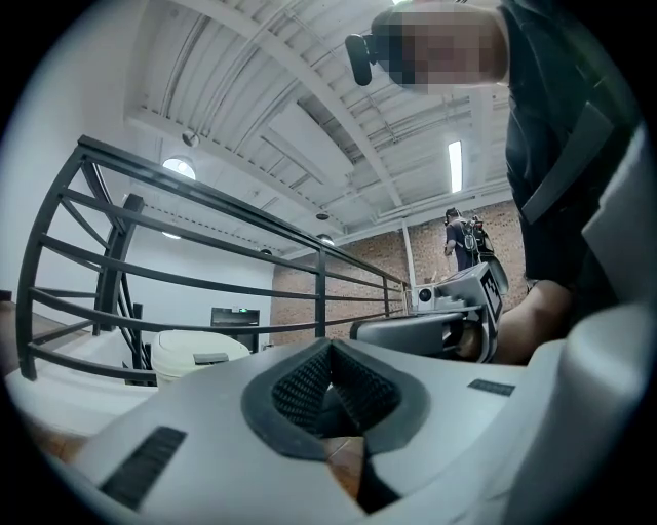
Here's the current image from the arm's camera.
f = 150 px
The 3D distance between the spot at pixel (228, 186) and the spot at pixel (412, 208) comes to 15.8 feet.
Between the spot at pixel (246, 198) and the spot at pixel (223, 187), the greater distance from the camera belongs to the spot at pixel (246, 198).
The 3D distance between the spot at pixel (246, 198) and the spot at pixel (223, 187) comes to 2.3 feet.
